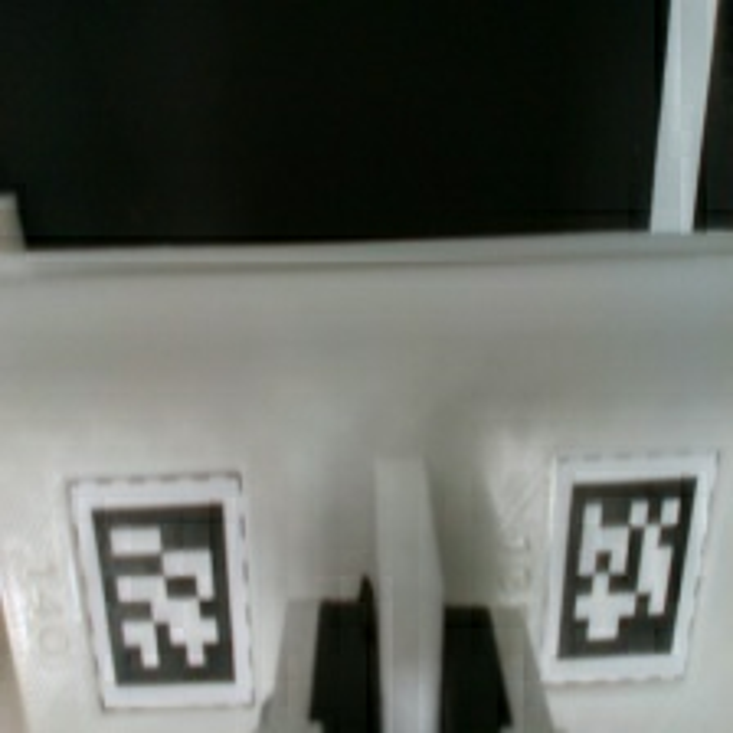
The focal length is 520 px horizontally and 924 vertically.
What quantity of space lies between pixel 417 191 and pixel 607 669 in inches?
3.00

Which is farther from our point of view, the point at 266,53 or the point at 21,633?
the point at 266,53

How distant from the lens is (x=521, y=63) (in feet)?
0.42

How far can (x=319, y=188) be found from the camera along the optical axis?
0.13m

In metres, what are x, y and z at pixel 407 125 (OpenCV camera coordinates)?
(0.009, -0.033, 0.129)

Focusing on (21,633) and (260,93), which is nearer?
(21,633)

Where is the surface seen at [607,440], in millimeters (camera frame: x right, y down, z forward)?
(36, 7, 79)

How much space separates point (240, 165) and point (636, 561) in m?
0.10

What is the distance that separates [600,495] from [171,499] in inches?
2.61

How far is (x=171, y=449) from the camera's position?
7.8cm

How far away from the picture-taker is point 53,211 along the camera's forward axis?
0.13 m

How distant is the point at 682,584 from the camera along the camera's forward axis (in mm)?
84

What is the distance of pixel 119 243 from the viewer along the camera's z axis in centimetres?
13.4

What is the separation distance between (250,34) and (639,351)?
3.67 inches

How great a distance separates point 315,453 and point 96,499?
1.33 inches

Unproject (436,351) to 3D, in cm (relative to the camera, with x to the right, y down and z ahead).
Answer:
(1.0, -0.1, 7.6)

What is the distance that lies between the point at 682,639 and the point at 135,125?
5.13 inches

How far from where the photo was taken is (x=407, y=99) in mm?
128

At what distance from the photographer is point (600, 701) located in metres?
0.09

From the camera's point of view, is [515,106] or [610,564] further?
[515,106]

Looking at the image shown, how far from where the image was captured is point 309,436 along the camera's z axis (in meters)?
0.08
